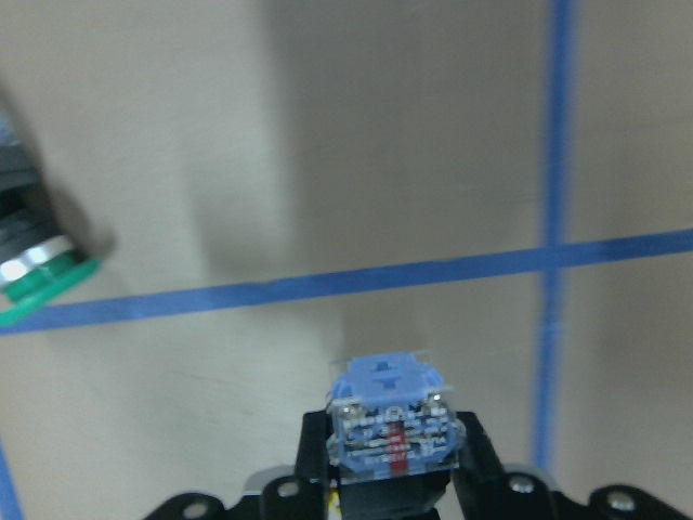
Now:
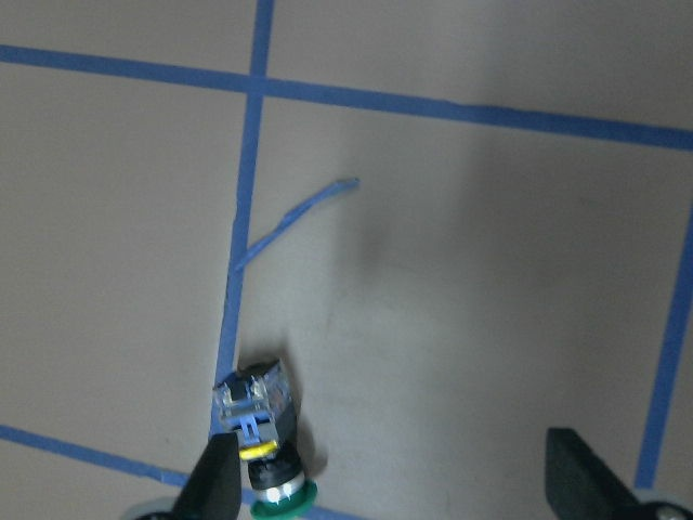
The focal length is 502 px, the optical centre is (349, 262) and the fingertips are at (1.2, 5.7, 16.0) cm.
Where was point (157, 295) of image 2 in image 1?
out of view
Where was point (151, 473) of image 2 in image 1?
out of view
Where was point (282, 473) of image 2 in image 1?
[17, 233]
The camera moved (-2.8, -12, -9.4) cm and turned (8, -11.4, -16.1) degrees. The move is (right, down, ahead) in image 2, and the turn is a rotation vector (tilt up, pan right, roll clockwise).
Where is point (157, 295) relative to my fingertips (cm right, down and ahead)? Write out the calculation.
In image 1: out of view, so can't triangulate
Estimated depth ≈ 30.3 cm
Right of the camera = (x − centre x) × depth / focal length = (157 − 349) × 30.3 / 502 = -11.6 cm
Down from the camera = (y − centre y) × depth / focal length = (295 − 262) × 30.3 / 502 = 2.0 cm
From the fingertips = (right, down, depth) − fingertips = (-11.6, 2.0, 30.3) − (1.2, 5.7, 16.0) = (-12.8, -3.7, 14.3) cm
Between the fingers? no
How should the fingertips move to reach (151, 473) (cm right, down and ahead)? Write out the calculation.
In image 1: out of view, so can't triangulate
Estimated depth ≈ 31.4 cm
Right of the camera = (x − centre x) × depth / focal length = (151 − 349) × 31.4 / 502 = -12.4 cm
Down from the camera = (y − centre y) × depth / focal length = (473 − 262) × 31.4 / 502 = 13.2 cm
From the fingertips = (right, down, depth) − fingertips = (-12.4, 13.2, 31.4) − (1.2, 5.7, 16.0) = (-13.6, 7.5, 15.4) cm
Between the fingers? no
